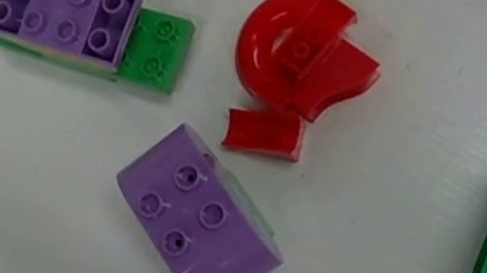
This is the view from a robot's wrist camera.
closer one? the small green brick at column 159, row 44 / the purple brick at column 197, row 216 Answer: The purple brick.
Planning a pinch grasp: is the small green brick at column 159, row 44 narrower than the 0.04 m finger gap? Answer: Yes.
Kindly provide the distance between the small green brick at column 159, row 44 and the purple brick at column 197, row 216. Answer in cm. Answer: About 9.2 cm.
